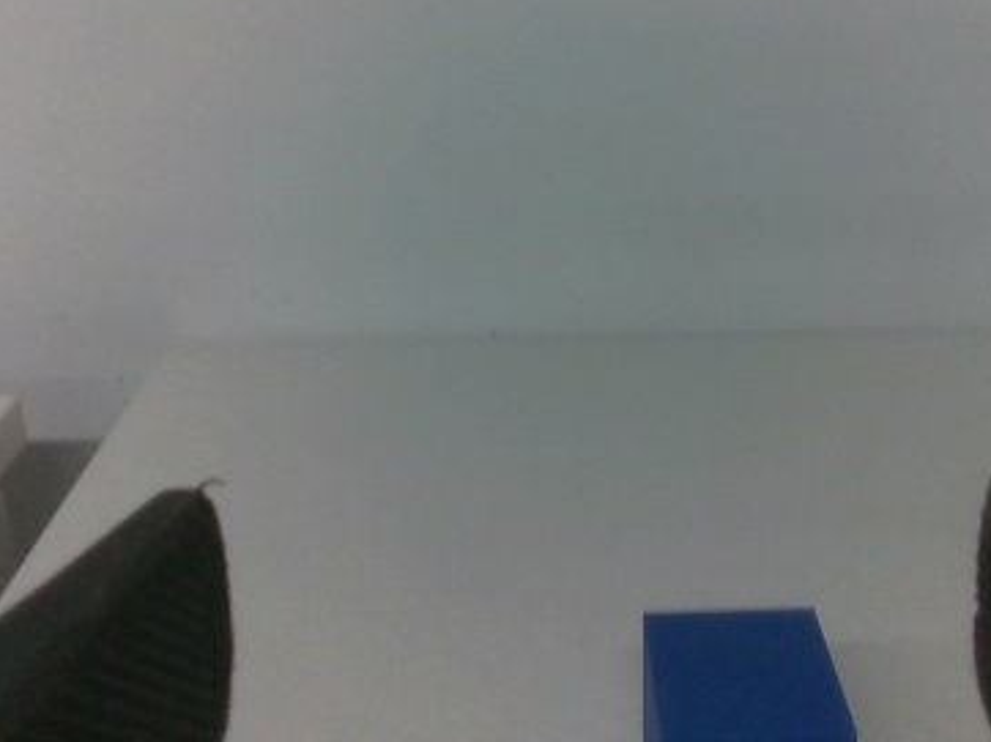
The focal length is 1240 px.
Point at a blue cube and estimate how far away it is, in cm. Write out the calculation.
Location: (748, 677)
Edges: (644, 674), (836, 674)
Apparent size = 836 − 644 = 192 px
Real size ≈ 5.2 cm
Distance from the camera = focal length × real size ÷ apparent size = 1240 × 5.2 ÷ 192 = 33.6 cm
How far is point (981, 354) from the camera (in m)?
0.627
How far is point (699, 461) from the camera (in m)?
0.541
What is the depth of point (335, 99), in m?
0.610
